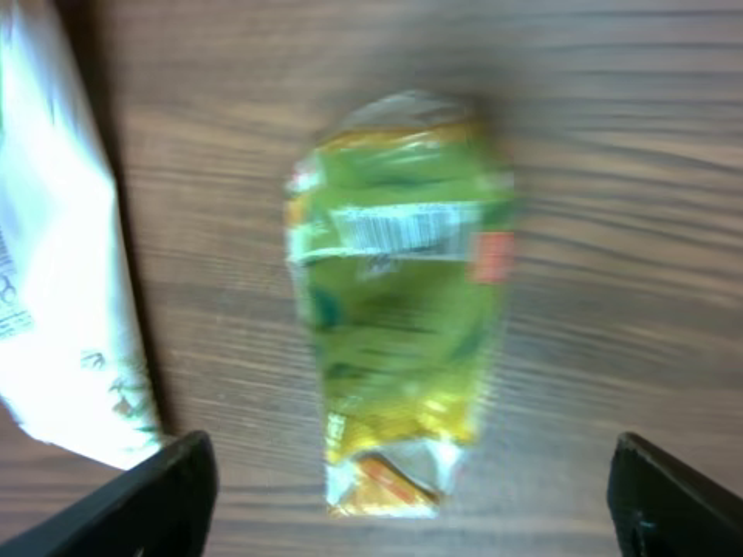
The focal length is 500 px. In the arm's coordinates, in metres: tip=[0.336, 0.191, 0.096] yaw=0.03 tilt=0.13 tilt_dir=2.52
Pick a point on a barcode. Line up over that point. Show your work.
Barcode: pixel (412, 231)
Going straight down, the gripper lands at: (432, 327)
Error right in the picture ≈ -0.006 m
Error up in the picture ≈ 0.028 m
Picture right, in the arm's axes = (cos(yaw), sin(yaw)) = (cos(0.03), sin(0.03)) = (1.000, 0.030)
Picture up, in the arm's axes = (-sin(yaw), cos(yaw)) = (-0.030, 1.000)
Move = error right × picture right + error up × picture up = -0.006 × (1.000, 0.030) + 0.028 × (-0.030, 1.000) = (-0.007, 0.028) m
Target = tip + move = (0.336, 0.191) + (-0.007, 0.028) = (0.329, 0.219) m
Distance to move = √((-0.007)² + 0.028²) = 0.029 m
Lined up before moving (within 0.02 m)? 0.029 ≥ 0.02, so no
